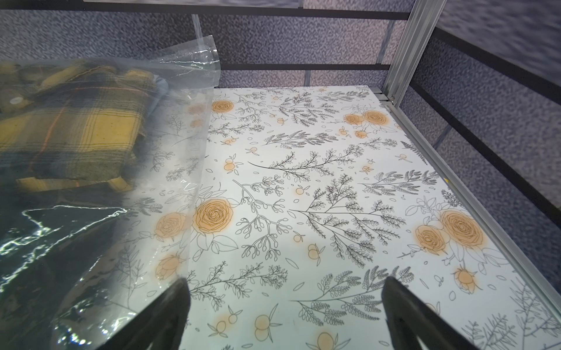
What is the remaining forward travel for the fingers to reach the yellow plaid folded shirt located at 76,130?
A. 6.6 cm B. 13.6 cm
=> B.
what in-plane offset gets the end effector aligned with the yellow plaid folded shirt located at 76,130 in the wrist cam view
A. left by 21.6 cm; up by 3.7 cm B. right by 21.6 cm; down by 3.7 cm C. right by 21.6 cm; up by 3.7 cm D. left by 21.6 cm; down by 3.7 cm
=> A.
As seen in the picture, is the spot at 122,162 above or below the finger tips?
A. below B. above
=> B.
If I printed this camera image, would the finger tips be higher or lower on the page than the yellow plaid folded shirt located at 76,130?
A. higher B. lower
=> B.
